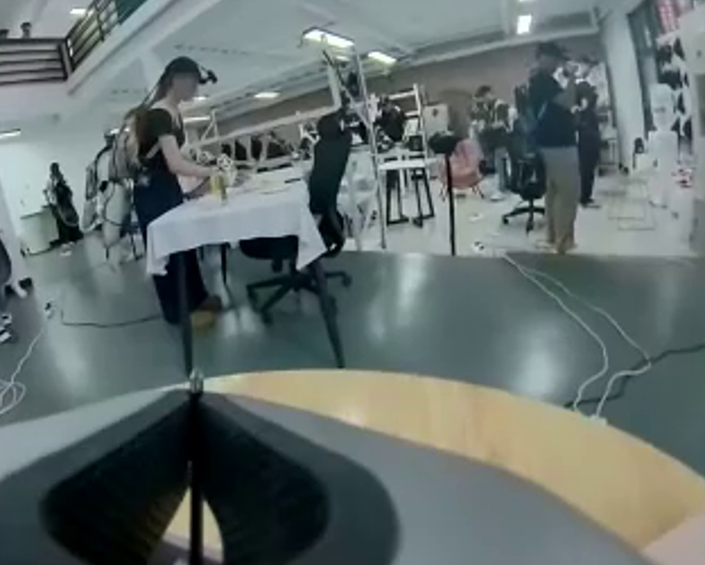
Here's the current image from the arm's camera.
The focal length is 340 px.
**Which of point (x=371, y=328) and point (x=238, y=215) is at the front, depth-wise?**
point (x=238, y=215)

**What's the straight distance from point (x=179, y=3) over to point (x=371, y=328)? In metres, please. Round it. Number only.**
3.2

**Which of point (x=179, y=3) and point (x=37, y=64) is the camera farther from?**
point (x=37, y=64)

